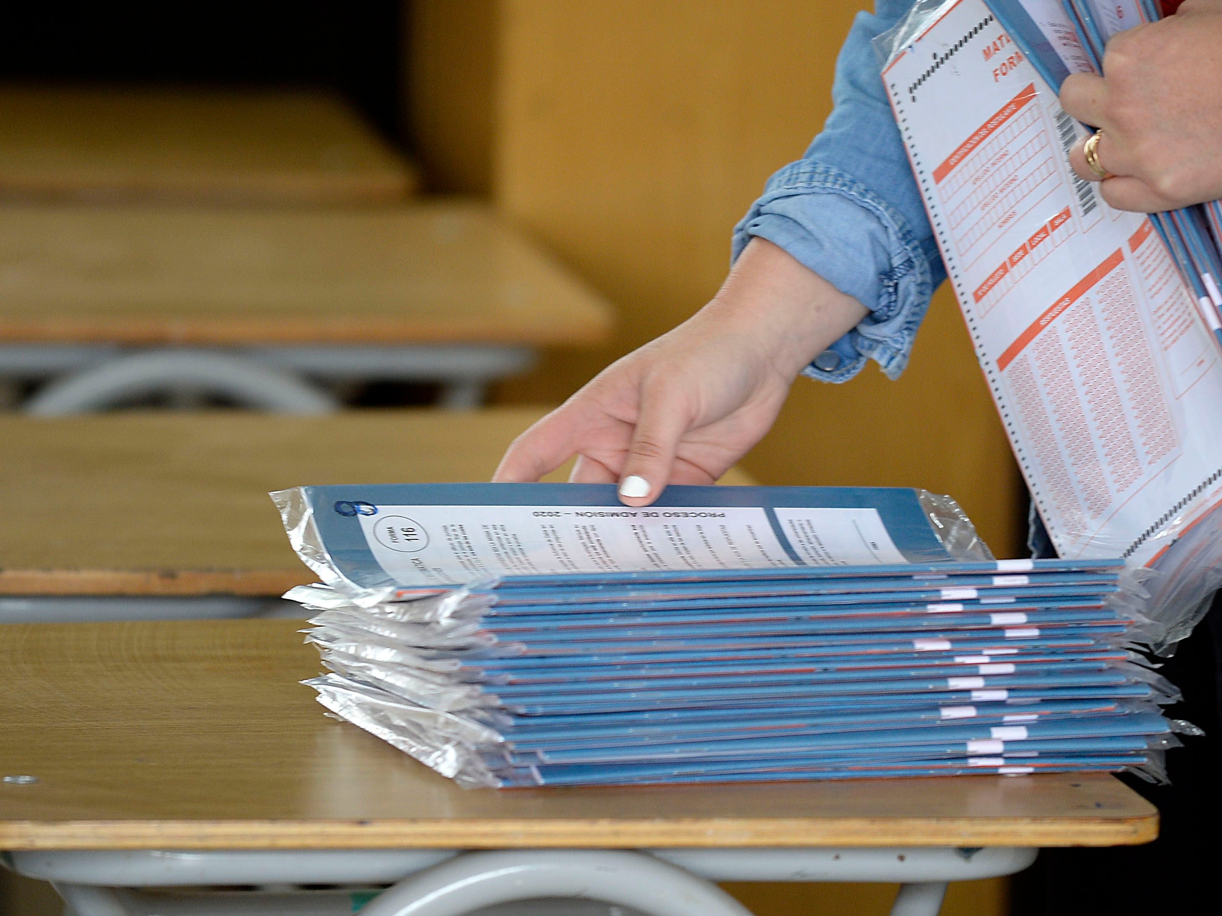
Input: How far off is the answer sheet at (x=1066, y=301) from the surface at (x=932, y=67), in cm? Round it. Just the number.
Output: 11
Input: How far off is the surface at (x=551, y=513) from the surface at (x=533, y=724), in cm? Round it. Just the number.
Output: 10
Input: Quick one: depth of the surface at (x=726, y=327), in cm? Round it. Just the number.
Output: 102
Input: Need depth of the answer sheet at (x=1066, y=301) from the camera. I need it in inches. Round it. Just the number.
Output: 37
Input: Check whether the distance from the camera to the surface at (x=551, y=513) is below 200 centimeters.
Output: yep
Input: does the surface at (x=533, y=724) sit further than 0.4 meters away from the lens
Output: yep
